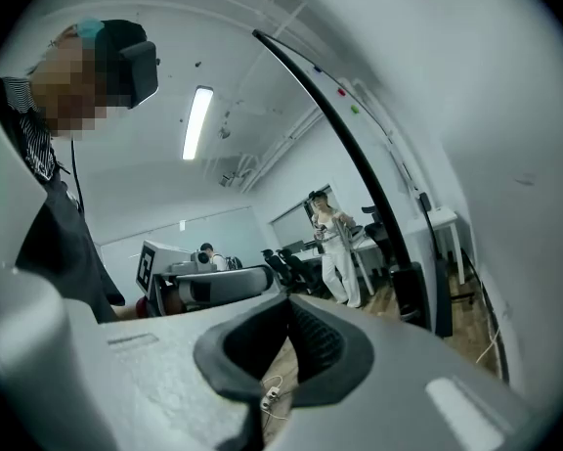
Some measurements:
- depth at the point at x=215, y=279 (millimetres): 139
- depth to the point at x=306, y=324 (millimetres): 83
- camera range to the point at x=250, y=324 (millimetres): 73
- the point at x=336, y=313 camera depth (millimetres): 77
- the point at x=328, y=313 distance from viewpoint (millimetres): 78
